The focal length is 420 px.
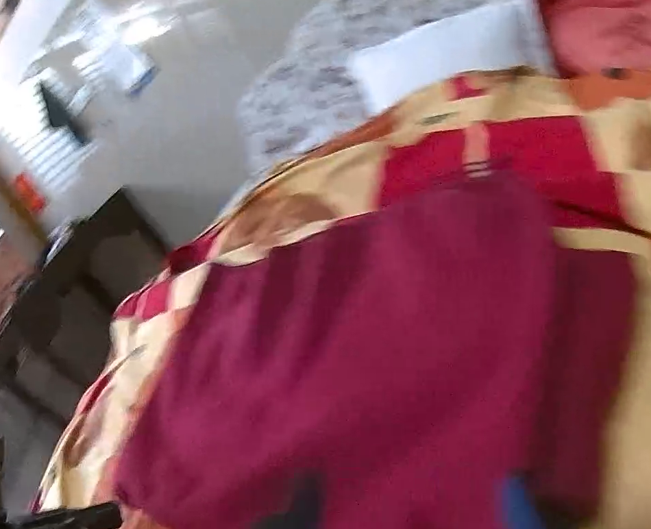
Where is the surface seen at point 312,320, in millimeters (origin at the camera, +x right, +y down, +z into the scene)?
(-10, 41, 310)

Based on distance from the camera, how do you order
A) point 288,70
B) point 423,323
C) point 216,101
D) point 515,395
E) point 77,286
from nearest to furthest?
point 515,395
point 423,323
point 288,70
point 216,101
point 77,286

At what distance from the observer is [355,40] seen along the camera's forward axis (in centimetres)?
92.1

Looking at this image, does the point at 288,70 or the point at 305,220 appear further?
the point at 288,70

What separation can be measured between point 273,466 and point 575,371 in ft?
0.610

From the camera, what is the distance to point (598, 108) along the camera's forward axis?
1.280 feet

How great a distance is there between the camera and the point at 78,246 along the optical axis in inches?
63.93

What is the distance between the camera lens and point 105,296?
2430 mm

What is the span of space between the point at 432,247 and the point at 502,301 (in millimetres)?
70

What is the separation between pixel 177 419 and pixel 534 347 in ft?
0.956

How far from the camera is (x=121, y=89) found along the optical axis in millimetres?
1545

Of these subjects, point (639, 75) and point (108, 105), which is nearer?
point (639, 75)

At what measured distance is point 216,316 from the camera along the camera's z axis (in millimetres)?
410

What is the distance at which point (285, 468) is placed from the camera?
23.4 cm

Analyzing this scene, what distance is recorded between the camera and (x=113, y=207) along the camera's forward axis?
180.4cm

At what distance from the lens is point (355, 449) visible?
209 millimetres

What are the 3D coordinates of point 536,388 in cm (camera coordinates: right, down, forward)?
(10.0, 5.6, 17.7)

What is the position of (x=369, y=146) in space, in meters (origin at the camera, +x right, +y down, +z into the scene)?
(0.054, -0.161, 0.559)

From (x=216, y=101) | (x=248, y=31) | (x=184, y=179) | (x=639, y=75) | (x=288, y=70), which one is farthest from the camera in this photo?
(x=184, y=179)

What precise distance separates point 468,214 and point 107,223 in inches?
73.57

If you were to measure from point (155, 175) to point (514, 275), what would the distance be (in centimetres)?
183.8

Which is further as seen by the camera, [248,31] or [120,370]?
[248,31]

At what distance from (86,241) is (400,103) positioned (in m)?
1.558
